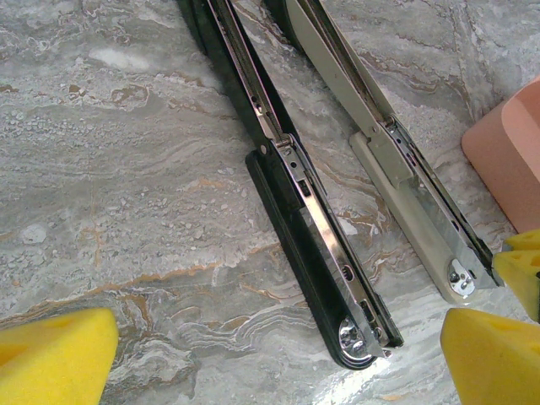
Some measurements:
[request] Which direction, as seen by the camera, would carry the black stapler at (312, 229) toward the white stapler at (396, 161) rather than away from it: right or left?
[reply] right
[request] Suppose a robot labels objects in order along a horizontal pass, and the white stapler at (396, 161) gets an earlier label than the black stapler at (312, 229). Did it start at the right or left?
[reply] right
